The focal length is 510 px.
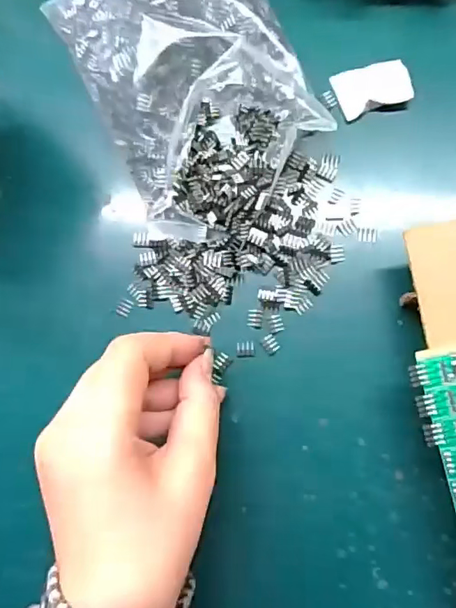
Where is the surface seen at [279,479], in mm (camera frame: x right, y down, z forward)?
(27, 91, 261)

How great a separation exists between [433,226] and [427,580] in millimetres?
175

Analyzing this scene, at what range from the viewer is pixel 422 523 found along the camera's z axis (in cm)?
25.4

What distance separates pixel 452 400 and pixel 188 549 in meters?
0.132

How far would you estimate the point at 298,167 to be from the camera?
0.290 metres

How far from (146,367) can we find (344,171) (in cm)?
16.0

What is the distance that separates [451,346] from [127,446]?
15.0 cm

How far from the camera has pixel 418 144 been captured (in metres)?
0.287

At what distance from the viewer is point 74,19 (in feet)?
0.989

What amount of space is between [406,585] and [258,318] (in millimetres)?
154

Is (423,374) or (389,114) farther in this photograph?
(389,114)

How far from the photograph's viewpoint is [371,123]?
0.961 ft

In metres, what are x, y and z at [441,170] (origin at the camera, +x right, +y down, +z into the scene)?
(0.118, -0.073, 0.284)

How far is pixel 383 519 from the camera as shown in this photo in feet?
0.836

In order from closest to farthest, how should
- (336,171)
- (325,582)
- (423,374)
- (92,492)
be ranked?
1. (92,492)
2. (423,374)
3. (325,582)
4. (336,171)

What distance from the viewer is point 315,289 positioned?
27.8 centimetres

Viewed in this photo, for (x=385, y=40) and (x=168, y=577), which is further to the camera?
(x=385, y=40)

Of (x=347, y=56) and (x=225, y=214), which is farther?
(x=347, y=56)

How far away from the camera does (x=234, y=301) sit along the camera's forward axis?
28.3 cm

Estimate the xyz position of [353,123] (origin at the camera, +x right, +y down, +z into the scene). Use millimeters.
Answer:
(71, -102, 294)

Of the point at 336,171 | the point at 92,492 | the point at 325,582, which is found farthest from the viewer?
the point at 336,171

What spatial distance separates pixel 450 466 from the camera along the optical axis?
0.222 metres

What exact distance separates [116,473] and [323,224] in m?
0.171
